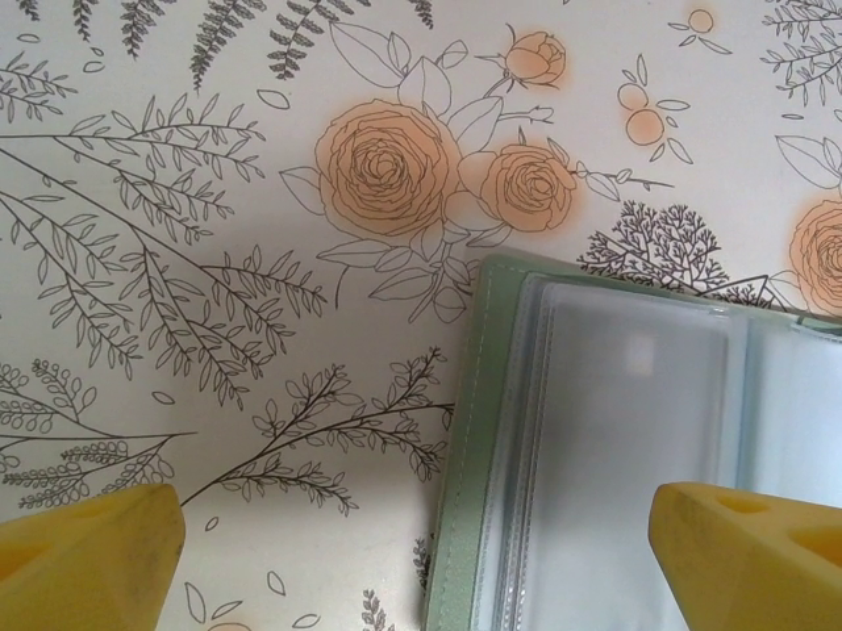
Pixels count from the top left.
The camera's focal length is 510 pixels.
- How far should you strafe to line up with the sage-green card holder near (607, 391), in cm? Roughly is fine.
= 5 right
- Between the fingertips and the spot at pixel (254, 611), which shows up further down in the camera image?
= the spot at pixel (254, 611)
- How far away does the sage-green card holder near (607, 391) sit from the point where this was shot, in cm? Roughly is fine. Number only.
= 15
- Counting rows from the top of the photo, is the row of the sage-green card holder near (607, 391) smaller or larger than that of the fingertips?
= smaller
